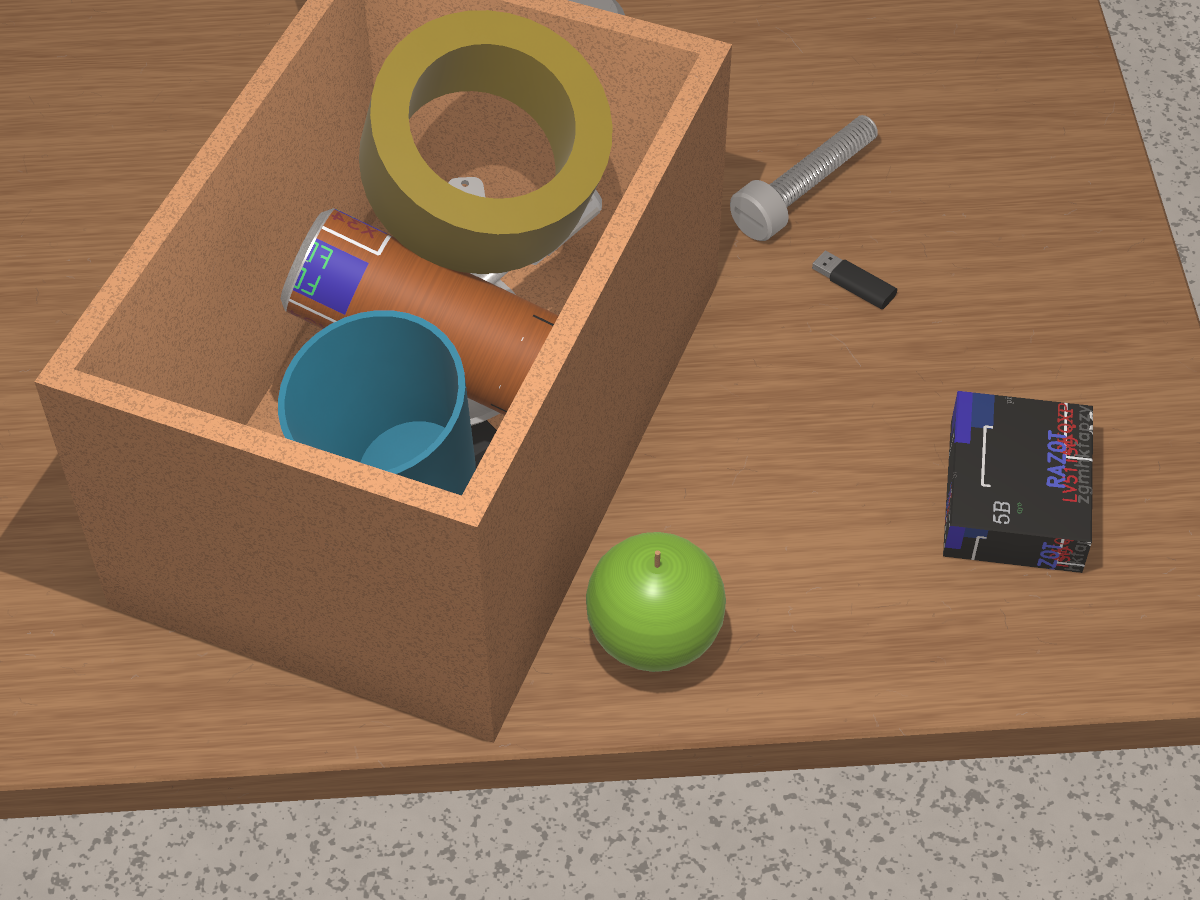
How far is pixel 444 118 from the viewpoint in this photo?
44.14 inches

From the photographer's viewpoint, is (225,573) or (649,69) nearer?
(225,573)

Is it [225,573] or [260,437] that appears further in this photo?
[225,573]

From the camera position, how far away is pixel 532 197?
96.7 cm

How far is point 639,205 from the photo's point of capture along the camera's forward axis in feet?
3.147

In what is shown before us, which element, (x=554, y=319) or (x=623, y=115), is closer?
(x=554, y=319)

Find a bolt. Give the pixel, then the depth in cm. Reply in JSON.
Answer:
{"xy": [773, 200], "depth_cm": 115.7}

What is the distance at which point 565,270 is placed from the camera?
1.160 metres

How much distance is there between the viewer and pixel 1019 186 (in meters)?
1.202

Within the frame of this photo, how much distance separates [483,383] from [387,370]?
1.81 inches

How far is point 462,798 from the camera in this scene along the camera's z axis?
72.67 inches

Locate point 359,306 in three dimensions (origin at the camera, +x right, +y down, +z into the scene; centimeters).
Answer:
(-10.9, -6.5, 98.7)

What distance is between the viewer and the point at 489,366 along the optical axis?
991 millimetres

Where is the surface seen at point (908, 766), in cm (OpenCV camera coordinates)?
(26.5, 27.2, 186.5)

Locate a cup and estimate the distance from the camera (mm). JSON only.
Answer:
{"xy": [383, 398], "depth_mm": 994}

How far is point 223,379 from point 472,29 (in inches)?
8.32

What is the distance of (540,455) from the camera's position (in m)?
0.913

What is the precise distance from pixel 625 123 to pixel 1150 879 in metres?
0.997

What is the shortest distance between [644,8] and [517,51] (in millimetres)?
320
